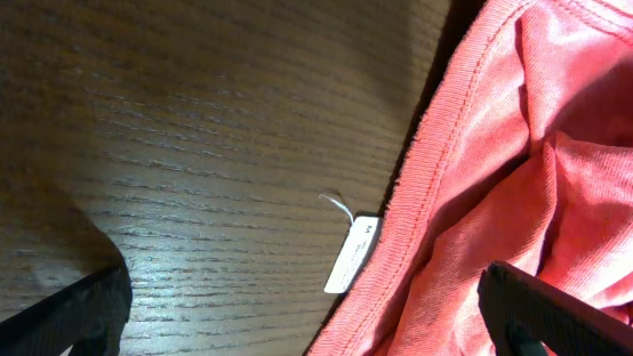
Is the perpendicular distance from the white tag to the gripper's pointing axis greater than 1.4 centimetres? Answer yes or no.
yes
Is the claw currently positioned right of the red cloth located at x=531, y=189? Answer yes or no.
no
